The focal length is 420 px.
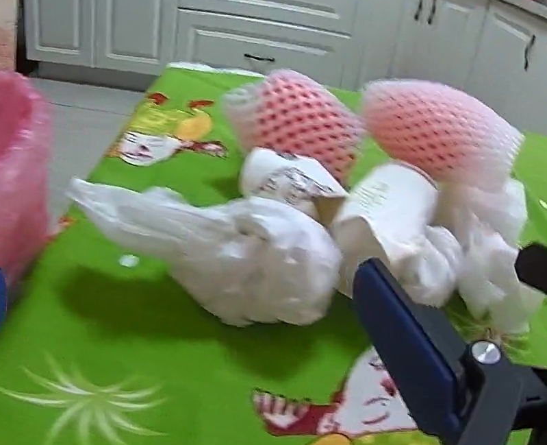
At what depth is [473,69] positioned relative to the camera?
1.647 meters

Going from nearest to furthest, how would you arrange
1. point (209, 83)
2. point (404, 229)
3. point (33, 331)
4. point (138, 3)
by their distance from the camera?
1. point (33, 331)
2. point (404, 229)
3. point (209, 83)
4. point (138, 3)

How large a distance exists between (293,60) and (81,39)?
96.9 centimetres

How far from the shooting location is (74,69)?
5.726ft

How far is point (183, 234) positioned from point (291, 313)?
0.065 metres

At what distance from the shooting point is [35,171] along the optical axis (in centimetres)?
19.4

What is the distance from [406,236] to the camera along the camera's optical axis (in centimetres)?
22.5

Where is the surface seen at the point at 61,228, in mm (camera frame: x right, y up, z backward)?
(-137, -7, -251)

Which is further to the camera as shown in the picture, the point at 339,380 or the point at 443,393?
the point at 339,380

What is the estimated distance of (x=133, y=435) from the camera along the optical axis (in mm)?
168

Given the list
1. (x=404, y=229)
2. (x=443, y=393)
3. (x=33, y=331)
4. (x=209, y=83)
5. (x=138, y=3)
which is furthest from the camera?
(x=138, y=3)

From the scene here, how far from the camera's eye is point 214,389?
0.196 metres

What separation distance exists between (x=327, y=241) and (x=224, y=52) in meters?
1.639

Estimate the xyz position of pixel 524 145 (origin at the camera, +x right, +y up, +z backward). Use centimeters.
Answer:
(35.7, 8.6, -51.0)

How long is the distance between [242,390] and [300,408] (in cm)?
3.1

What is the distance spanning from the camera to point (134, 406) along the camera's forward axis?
179 mm

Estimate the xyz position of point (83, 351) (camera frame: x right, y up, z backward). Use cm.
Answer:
(-9.2, -6.9, -19.2)

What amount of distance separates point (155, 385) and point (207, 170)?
0.189 m

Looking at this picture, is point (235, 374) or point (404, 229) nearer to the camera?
point (235, 374)

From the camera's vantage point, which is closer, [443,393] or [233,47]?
[443,393]

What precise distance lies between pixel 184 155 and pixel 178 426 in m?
0.229

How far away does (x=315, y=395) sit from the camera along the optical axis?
0.670 feet

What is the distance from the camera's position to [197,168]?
334 mm
